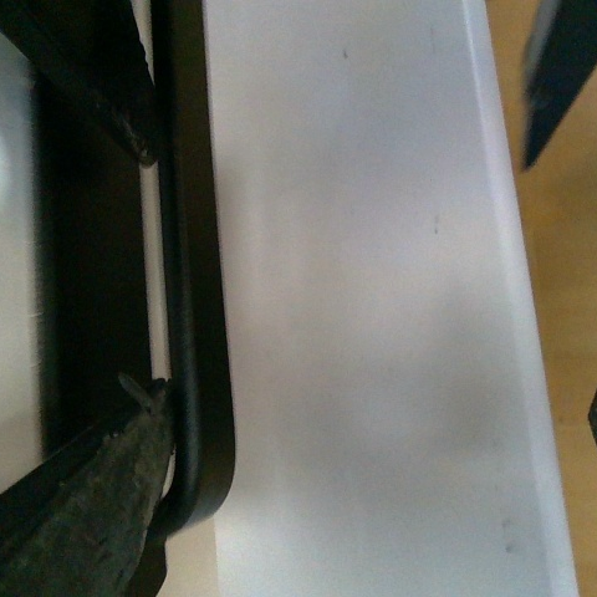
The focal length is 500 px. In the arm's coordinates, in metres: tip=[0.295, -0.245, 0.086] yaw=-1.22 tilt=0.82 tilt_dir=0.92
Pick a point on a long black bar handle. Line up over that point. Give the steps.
Long black bar handle: at (180, 286)
Going straight down, the gripper lands at: (502, 394)
Gap right in the picture ≈ -0.028 m
Gap up in the picture ≈ 0.023 m
Picture right, in the arm's axes = (cos(yaw), sin(yaw)) = (cos(-1.22), sin(-1.22)) = (0.344, -0.939)
Picture up, in the arm's axes = (-sin(yaw), cos(yaw)) = (0.939, 0.344)
Move = gap right × picture right + gap up × picture up = -0.028 × (0.344, -0.939) + 0.023 × (0.939, 0.344) = (0.012, 0.034) m
Goal = tip + move = (0.295, -0.245) + (0.012, 0.034) = (0.307, -0.211) m
Distance to move = √(0.012² + 0.034²) = 0.036 m
Already lined up (within 0.02 m)? 0.036 ≥ 0.02, so no
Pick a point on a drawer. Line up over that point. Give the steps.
Drawer: at (357, 249)
Going straight down, the gripper lands at: (502, 394)
Gap right in the picture ≈ -0.070 m
Gap up in the picture ≈ 0.074 m
Picture right, in the arm's axes = (cos(yaw), sin(yaw)) = (cos(-1.22), sin(-1.22)) = (0.344, -0.939)
Picture up, in the arm's axes = (-sin(yaw), cos(yaw)) = (0.939, 0.344)
Move = gap right × picture right + gap up × picture up = -0.070 × (0.344, -0.939) + 0.074 × (0.939, 0.344) = (0.045, 0.091) m
Goal = tip + move = (0.295, -0.245) + (0.045, 0.091) = (0.340, -0.154) m
Distance to move = √(0.045² + 0.091²) = 0.102 m
Already lined up (within 0.02 m)? 0.102 ≥ 0.02, so no
